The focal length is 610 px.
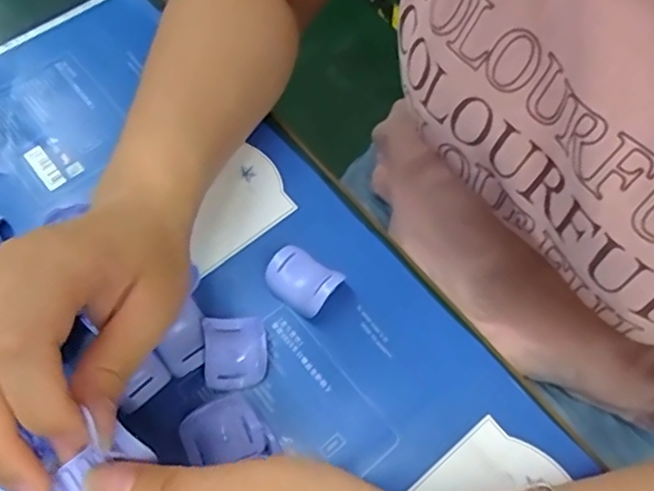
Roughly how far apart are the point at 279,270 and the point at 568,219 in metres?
0.144

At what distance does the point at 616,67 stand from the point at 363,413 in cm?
19.1

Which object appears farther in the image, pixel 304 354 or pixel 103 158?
pixel 103 158

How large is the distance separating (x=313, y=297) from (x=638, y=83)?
0.173m

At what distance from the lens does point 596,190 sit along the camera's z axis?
230mm

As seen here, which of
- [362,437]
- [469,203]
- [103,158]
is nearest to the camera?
[362,437]

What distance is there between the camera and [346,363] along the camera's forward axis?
1.032 ft

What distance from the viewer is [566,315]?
1.226 feet

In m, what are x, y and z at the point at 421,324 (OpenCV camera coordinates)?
(0.051, 0.042, 0.325)

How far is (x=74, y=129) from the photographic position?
1.214ft

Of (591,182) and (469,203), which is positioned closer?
(591,182)

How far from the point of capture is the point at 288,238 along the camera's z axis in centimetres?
34.0

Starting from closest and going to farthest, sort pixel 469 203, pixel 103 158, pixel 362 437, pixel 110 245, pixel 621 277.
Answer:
pixel 110 245 → pixel 621 277 → pixel 362 437 → pixel 103 158 → pixel 469 203

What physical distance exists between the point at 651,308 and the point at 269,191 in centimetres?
20.4

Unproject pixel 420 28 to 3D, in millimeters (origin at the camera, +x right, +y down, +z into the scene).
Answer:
(42, -97, 273)

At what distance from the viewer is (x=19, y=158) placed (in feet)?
1.181

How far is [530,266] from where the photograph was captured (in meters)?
0.379

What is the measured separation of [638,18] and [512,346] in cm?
23.6

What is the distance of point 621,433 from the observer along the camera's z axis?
0.416 m

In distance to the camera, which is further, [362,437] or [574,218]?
[362,437]

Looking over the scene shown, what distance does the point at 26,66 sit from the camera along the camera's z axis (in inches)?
15.32

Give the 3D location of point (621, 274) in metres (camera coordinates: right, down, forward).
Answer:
(0.114, 0.011, 0.237)

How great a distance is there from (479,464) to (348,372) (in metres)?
0.077
